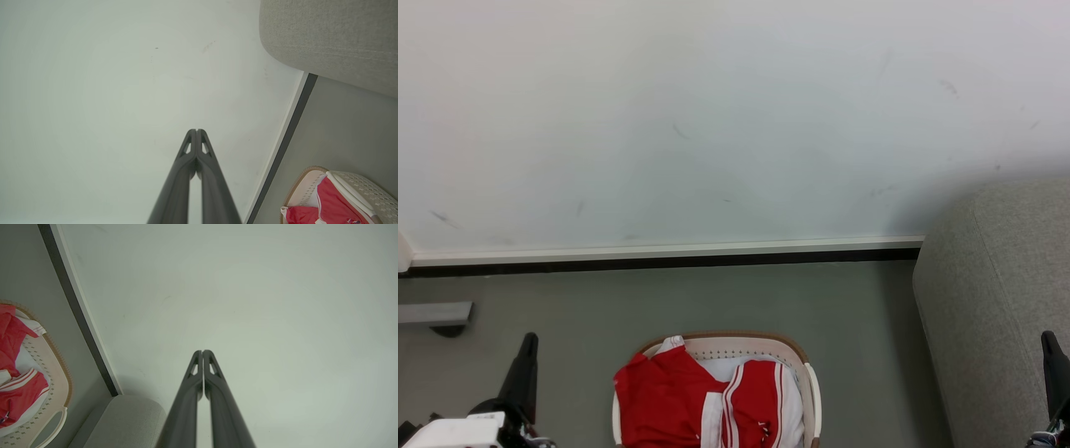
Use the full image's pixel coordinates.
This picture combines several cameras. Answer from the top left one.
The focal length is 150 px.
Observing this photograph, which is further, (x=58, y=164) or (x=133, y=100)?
(x=58, y=164)

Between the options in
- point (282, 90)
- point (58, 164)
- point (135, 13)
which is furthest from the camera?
point (58, 164)

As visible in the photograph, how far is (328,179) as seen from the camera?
0.398 meters

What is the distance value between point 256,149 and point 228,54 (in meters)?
0.436

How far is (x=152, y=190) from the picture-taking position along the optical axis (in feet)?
2.590

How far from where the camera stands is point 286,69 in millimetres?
544

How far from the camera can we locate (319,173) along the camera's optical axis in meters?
0.401

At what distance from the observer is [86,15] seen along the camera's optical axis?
17.06 inches

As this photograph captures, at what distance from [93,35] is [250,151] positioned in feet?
2.418

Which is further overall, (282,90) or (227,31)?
(282,90)

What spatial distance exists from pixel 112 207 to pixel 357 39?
1096mm

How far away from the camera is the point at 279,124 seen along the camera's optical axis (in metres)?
0.649

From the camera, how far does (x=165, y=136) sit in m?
0.644

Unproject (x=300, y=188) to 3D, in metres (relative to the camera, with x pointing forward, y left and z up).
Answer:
(0.454, -0.317, -0.199)

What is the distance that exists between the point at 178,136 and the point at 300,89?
51.6 centimetres

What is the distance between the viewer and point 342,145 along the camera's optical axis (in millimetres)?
457

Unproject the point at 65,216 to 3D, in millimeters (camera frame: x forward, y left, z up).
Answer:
(853, 775, -548)
